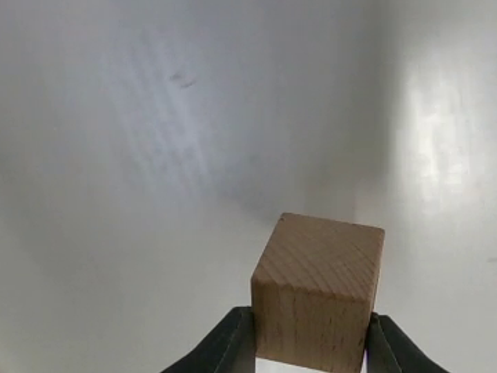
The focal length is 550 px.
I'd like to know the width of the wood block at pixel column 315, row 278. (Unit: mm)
30 mm
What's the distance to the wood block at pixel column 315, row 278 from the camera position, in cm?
13.1 cm
